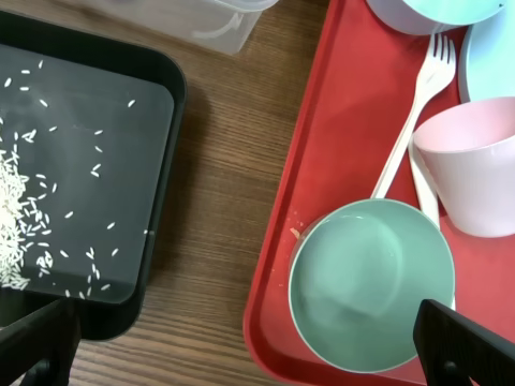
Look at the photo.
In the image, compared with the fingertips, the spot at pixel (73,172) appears higher.
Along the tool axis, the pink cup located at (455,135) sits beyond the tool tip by 18 cm.
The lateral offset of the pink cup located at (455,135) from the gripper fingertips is 15 cm right.
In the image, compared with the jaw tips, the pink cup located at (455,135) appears higher.
